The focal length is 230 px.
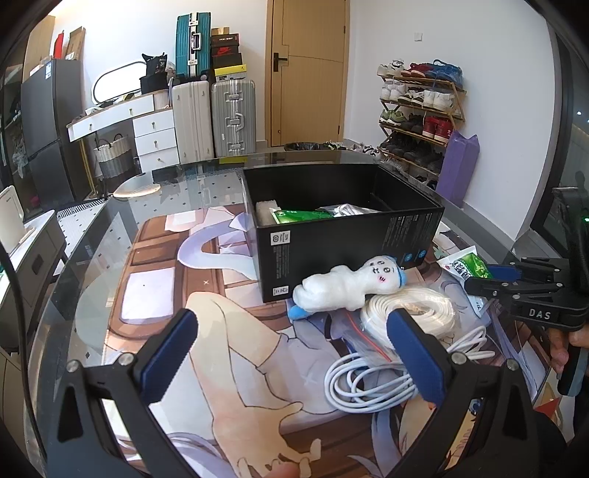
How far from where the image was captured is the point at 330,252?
168 millimetres

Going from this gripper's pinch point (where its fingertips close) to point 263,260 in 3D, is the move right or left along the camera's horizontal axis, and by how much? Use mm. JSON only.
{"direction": "left", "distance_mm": 20}

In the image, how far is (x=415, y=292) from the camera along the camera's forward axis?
16.8 centimetres

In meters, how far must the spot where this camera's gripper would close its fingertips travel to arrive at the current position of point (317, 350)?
0.049

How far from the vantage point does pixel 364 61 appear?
5.594ft

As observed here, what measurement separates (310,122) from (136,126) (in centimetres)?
177.8

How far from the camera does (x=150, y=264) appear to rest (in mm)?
211

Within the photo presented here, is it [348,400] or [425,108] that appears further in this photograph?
[425,108]

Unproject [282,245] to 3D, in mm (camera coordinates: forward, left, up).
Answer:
(151, 7, -1)

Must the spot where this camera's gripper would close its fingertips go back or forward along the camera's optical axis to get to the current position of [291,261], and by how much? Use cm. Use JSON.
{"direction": "forward", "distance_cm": 3.2}

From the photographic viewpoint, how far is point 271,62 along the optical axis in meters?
1.694

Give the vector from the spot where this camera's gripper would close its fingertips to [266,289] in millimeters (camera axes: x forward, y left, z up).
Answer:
(42, 20, 0)

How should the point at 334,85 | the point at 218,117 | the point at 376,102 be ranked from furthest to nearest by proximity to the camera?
the point at 334,85, the point at 376,102, the point at 218,117

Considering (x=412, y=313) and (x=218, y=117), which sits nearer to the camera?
(x=412, y=313)

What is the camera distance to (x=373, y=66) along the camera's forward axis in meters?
1.632

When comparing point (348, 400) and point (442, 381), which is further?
point (348, 400)

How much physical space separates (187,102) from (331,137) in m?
1.707

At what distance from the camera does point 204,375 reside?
0.420ft

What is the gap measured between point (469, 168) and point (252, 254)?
1.551m

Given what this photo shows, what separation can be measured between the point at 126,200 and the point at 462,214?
65.8cm

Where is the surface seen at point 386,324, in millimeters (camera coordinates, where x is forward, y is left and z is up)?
(109, -50, -43)

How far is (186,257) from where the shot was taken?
224 mm

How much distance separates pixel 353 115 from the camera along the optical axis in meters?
2.199

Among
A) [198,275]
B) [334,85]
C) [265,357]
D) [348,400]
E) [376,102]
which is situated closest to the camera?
[348,400]

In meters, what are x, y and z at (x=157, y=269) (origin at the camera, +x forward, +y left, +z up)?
(0.206, 0.143, -0.026)

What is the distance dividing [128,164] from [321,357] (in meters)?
2.101

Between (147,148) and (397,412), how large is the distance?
200.6 cm
